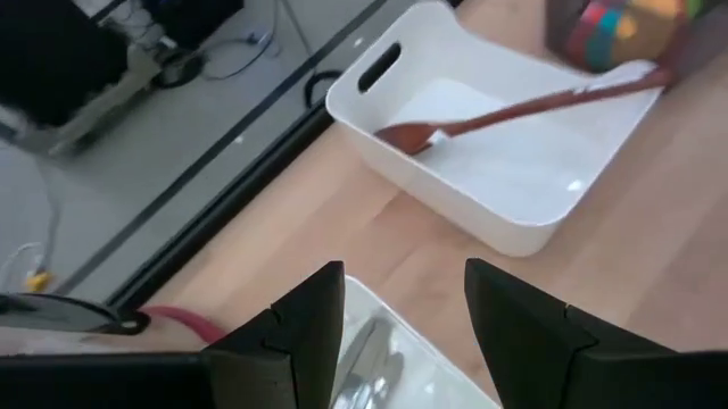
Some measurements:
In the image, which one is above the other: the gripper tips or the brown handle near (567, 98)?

The brown handle near (567, 98).

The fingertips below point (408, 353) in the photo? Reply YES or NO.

NO.

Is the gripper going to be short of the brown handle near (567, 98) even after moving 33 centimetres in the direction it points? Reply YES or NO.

NO.

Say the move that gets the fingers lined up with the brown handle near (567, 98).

Right by 12.1 centimetres / up by 4.1 centimetres.

